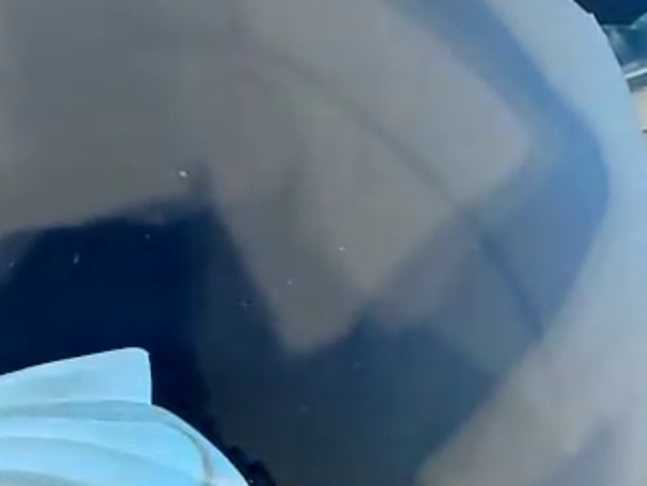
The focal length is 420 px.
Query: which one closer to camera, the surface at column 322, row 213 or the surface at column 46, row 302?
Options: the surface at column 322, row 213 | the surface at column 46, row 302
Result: the surface at column 46, row 302
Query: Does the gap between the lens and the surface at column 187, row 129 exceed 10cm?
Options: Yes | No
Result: Yes
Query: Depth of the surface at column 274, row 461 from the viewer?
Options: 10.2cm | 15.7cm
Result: 15.7cm
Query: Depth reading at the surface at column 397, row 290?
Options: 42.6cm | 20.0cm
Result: 20.0cm
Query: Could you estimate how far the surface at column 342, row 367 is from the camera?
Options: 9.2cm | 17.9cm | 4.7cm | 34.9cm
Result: 17.9cm
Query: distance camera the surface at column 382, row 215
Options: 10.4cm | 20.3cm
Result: 20.3cm
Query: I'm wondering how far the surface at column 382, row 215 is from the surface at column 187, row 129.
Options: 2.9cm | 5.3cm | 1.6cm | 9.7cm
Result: 9.7cm
